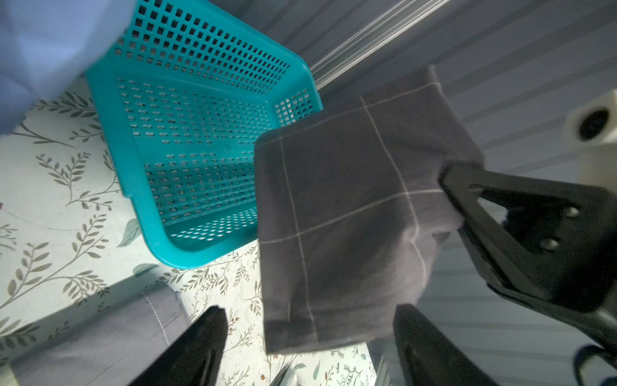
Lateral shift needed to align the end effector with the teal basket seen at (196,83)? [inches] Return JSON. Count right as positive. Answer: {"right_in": -6.8}
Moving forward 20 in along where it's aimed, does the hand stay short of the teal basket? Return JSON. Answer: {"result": false}
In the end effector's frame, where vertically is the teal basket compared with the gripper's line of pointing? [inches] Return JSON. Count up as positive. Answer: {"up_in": 3.0}
